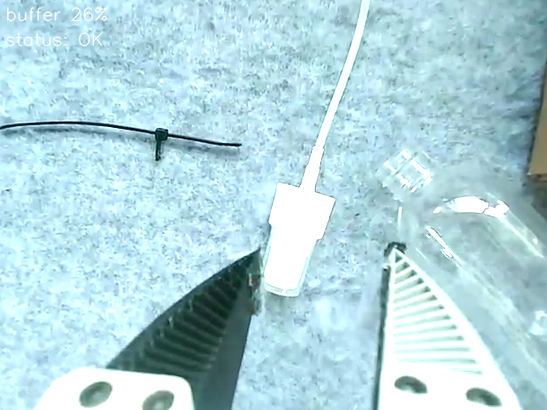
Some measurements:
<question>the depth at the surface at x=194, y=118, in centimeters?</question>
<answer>It's about 16.8 centimetres away.</answer>
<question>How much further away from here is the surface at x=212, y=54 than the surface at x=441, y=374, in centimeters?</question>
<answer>9.2 centimetres, approximately.</answer>
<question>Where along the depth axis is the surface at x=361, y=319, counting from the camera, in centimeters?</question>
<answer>Its depth is about 16.2 centimetres.</answer>
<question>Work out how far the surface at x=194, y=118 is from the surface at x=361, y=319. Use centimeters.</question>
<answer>Around 10.9 centimetres, point to point.</answer>
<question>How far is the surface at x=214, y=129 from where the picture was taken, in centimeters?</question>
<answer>Looks like 16.7 centimetres.</answer>
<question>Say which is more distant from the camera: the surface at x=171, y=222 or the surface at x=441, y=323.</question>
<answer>That's the surface at x=171, y=222.</answer>
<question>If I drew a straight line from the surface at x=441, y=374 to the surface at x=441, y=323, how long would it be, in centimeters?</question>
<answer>Looks like 2.1 centimetres.</answer>
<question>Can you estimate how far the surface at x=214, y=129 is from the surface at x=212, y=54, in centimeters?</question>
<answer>Close to 3.2 centimetres.</answer>
